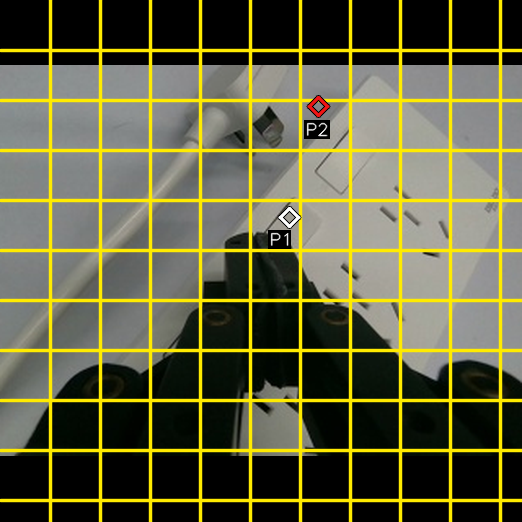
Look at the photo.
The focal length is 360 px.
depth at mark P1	13.1 centimeters
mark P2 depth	18.1 centimeters
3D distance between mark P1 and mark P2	8.1 centimeters
